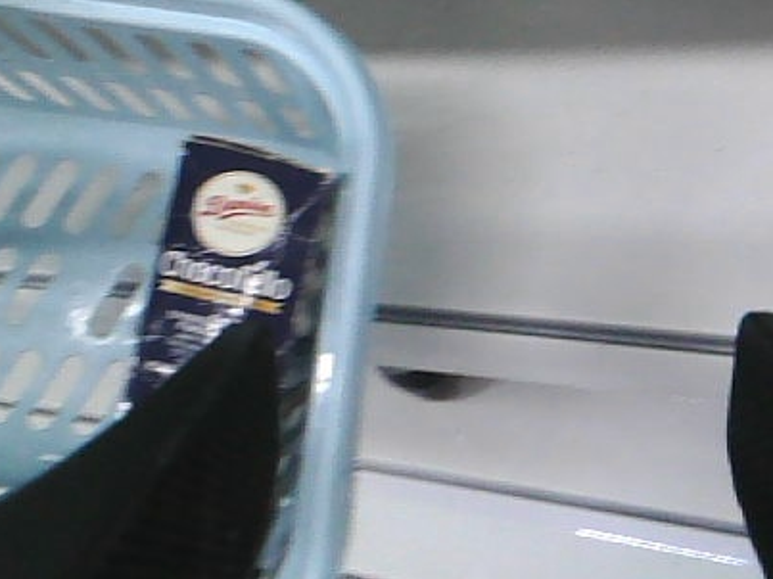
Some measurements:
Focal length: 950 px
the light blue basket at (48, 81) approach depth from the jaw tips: 25.2 cm
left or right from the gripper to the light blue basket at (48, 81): Left
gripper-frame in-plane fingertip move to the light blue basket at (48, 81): 17.1 cm to the left, 3.6 cm down
